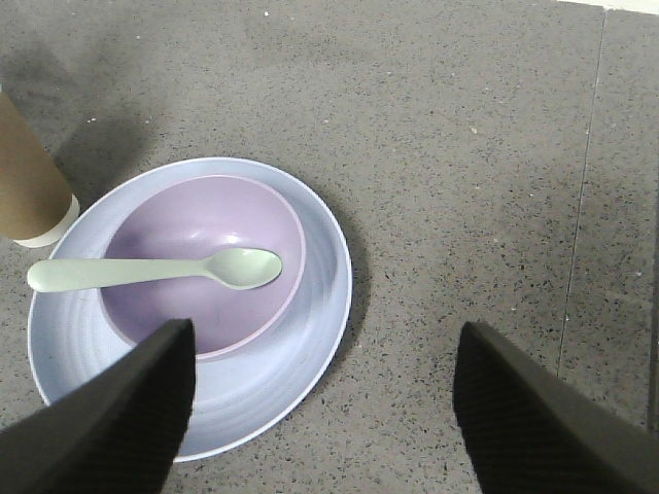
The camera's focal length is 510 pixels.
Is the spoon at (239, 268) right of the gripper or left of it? left
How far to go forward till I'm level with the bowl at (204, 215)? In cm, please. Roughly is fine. 27 centimeters
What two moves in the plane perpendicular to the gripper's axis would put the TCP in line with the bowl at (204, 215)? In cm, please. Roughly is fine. left by 9 centimeters, down by 6 centimeters
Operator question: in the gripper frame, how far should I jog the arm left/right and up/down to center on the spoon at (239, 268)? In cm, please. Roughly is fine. left by 6 centimeters, down by 8 centimeters
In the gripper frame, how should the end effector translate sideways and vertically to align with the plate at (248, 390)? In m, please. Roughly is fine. left by 0.05 meters, down by 0.15 meters
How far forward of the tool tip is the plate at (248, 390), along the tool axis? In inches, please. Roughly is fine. 7 inches
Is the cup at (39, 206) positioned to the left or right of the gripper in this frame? left
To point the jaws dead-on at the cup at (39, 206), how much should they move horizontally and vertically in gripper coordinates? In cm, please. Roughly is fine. left by 22 centimeters, down by 5 centimeters
